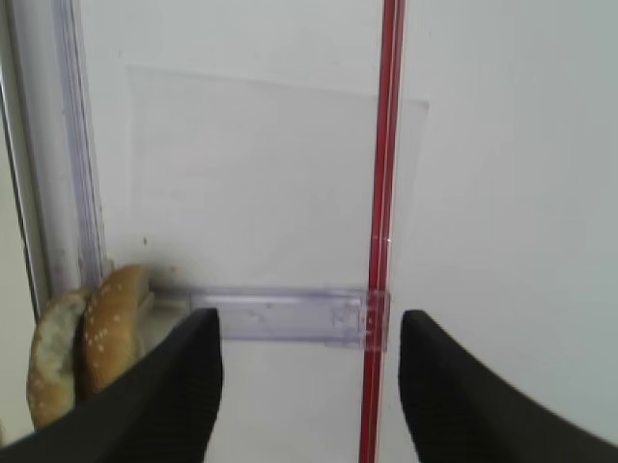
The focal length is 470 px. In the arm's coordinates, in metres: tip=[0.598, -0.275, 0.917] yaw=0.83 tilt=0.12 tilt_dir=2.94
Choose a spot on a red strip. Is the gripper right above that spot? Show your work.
Red strip: pixel (379, 242)
Spot straight below the gripper: (326, 204)
Gap right in the picture ≈ 0.031 m
Gap up in the picture ≈ -0.022 m
Picture right, in the arm's axes = (cos(yaw), sin(yaw)) = (cos(0.83), sin(0.83)) = (0.675, 0.738)
Picture up, in the arm's axes = (-sin(yaw), cos(yaw)) = (-0.738, 0.675)
Move = gap right × picture right + gap up × picture up = 0.031 × (0.675, 0.738) + (-0.022) × (-0.738, 0.675) = (0.037, 0.008) m
Target = tip + move = (0.598, -0.275) + (0.037, 0.008) = (0.635, -0.267) m
Length of the move = √(0.037² + 0.008²) = 0.038 m
Lined up (within 0.02 m)? 0.038 ≥ 0.02, so no
